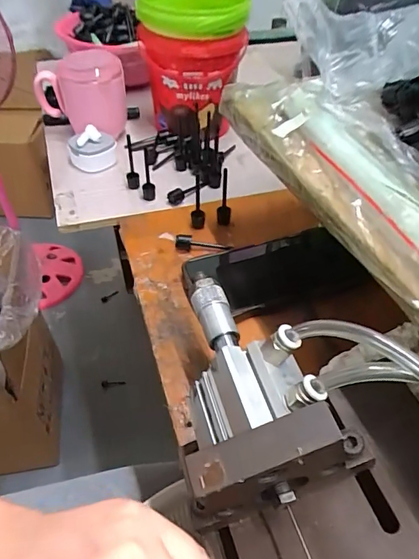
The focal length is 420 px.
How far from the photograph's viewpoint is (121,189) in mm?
497

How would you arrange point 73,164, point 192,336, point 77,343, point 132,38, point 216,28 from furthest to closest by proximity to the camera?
point 77,343
point 132,38
point 73,164
point 216,28
point 192,336

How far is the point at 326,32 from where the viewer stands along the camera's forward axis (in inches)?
10.94

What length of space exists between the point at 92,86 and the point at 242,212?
23.7 cm

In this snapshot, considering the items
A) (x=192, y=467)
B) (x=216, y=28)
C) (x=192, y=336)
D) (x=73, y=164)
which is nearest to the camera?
(x=192, y=467)

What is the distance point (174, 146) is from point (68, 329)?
2.765 feet

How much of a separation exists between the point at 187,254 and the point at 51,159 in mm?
264

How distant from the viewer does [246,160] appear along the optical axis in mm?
561

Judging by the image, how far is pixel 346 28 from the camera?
0.963ft

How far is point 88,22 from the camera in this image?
26.11 inches

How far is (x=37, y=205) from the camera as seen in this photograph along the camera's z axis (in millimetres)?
1527

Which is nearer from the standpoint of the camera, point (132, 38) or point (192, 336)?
point (192, 336)

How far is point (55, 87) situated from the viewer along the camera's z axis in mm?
547

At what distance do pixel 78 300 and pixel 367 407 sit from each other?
3.651 ft

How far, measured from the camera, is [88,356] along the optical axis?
115.2cm

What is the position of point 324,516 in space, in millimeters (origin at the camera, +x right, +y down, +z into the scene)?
(62, 128, 218)

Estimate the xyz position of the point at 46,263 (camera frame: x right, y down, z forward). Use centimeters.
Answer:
(-53.0, -5.1, 137.0)

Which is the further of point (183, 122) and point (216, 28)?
point (183, 122)

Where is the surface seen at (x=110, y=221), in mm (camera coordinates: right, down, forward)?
(-110, -63, 467)

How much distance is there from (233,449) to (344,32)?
10.92 inches

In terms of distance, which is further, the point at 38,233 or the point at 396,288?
the point at 38,233

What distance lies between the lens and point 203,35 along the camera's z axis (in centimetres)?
48.1

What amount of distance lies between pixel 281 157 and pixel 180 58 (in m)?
0.260
